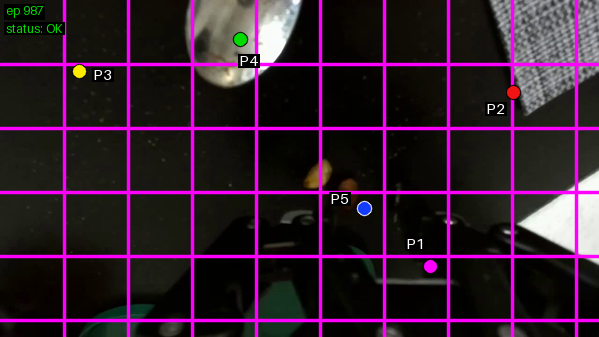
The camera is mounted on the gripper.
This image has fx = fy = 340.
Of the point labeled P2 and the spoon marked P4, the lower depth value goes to the spoon marked P4.
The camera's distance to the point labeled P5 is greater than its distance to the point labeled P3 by 4 cm.
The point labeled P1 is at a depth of 14 cm.
